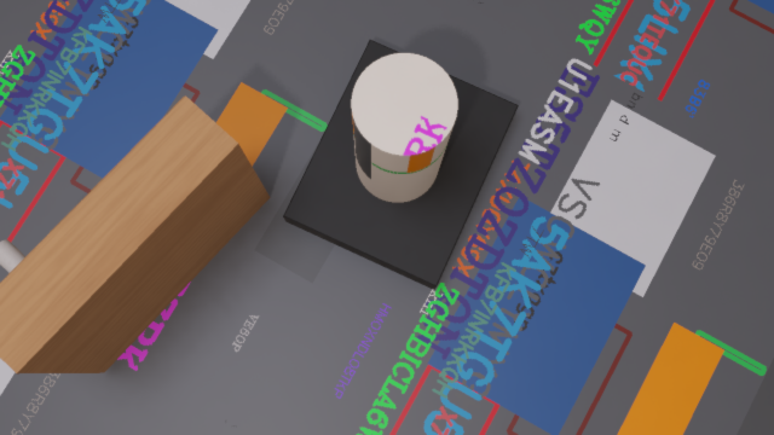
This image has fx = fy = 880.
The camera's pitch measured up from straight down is 10°.
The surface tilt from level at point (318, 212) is 0°.
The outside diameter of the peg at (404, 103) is 2.9 cm.
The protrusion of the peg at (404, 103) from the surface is 6.7 cm.
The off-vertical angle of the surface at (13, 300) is 90°.
